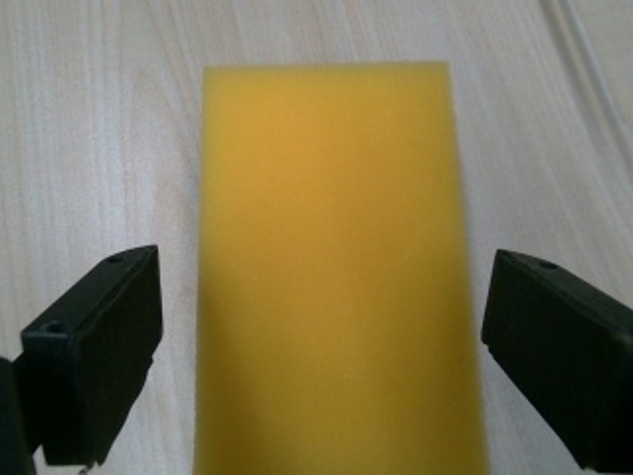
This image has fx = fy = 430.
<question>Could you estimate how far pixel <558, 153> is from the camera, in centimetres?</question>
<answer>~15.5 cm</answer>
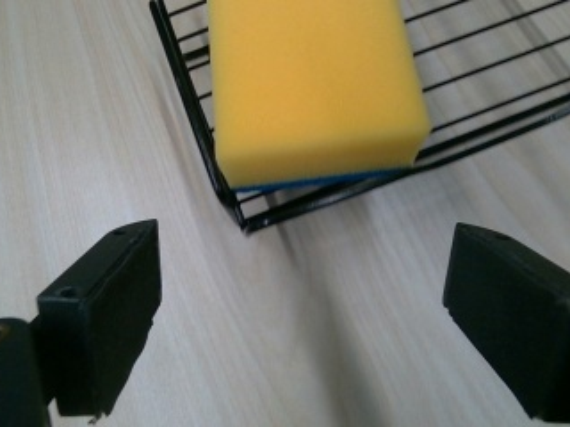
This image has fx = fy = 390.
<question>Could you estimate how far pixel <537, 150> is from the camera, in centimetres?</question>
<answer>~18.9 cm</answer>
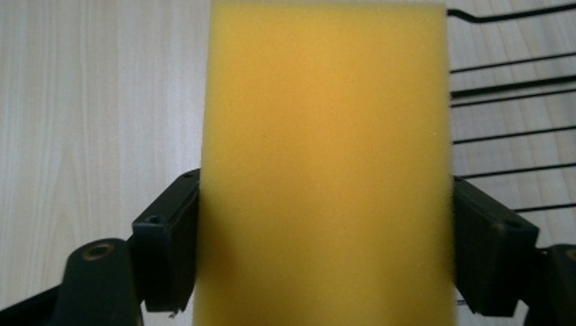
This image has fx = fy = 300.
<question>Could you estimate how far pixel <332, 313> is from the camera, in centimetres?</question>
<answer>~6.3 cm</answer>
